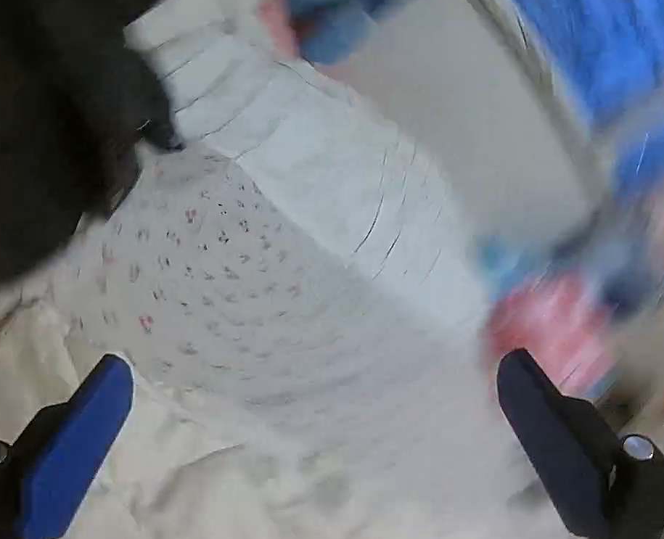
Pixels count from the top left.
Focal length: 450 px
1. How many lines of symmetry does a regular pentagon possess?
A regular pentagon possesses five lines of symmetry.
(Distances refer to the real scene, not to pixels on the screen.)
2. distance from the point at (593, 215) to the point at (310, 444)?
Around 1269 millimeters.
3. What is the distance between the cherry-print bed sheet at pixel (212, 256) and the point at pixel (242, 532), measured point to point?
roughly 292 millimeters
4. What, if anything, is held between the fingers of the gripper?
The gripper does not appear to be holding anything, as its fingers are wide open.
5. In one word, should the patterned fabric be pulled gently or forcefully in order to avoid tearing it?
Gently
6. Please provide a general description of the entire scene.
The view is dominated by pale fabric, including a white cloth with a small reddish and dark print, a plain white gathered area beside it, and cream material along the bottom. A dark object occupies the upper left, while blurred blue and pink items appear on the right. Much of the image is affected by motion blur, and two dark gripper fingers are visible at the lower edges.
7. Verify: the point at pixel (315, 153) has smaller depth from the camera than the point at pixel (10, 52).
no
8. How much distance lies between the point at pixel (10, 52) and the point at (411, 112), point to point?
Around 971 millimeters.
